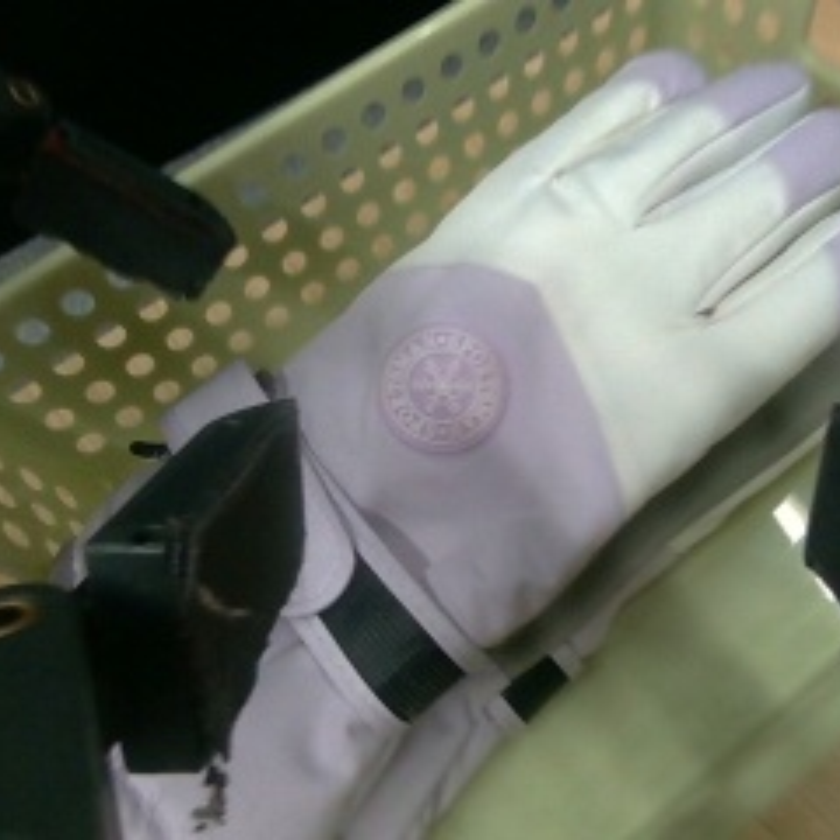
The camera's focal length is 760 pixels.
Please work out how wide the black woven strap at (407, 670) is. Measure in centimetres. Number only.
1.5
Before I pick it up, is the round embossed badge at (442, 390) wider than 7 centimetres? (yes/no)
no
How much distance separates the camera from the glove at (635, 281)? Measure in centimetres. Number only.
17.8
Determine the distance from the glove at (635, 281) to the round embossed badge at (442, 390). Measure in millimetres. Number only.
52
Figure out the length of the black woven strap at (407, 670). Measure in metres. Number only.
0.028
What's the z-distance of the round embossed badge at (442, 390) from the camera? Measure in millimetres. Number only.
177
